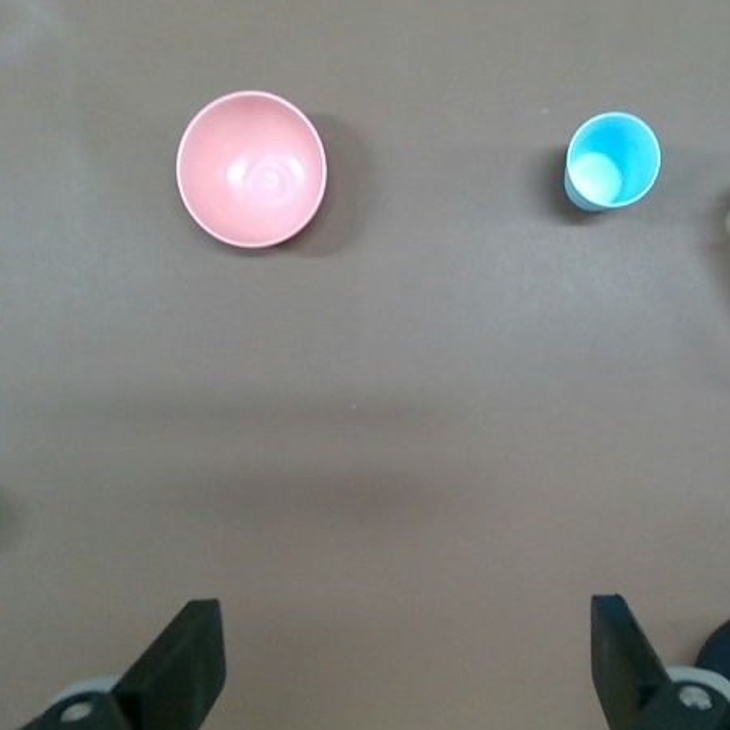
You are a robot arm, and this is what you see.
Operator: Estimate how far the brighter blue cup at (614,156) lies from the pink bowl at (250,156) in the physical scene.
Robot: 337 mm
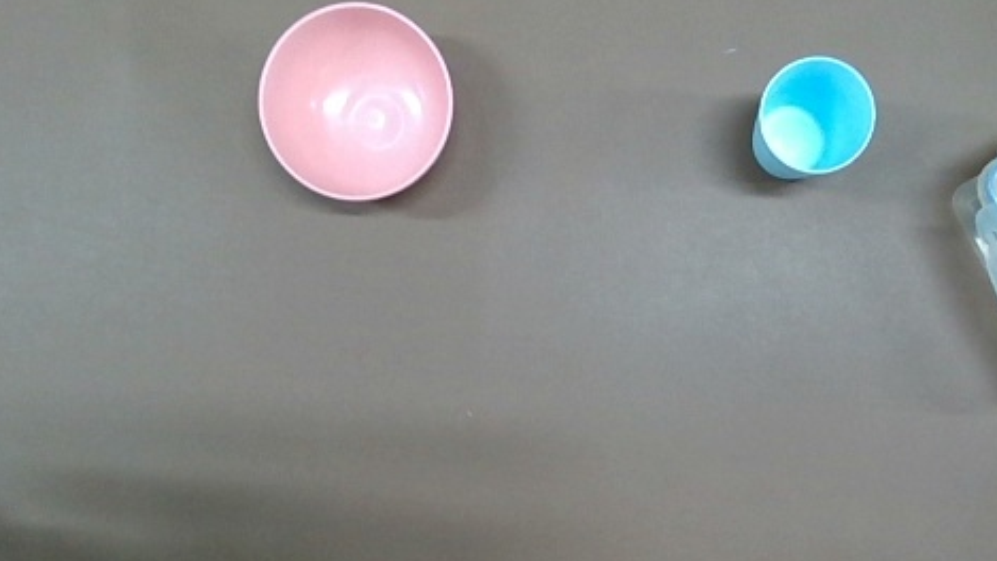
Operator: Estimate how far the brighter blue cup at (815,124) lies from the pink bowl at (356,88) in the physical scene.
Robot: 337 mm
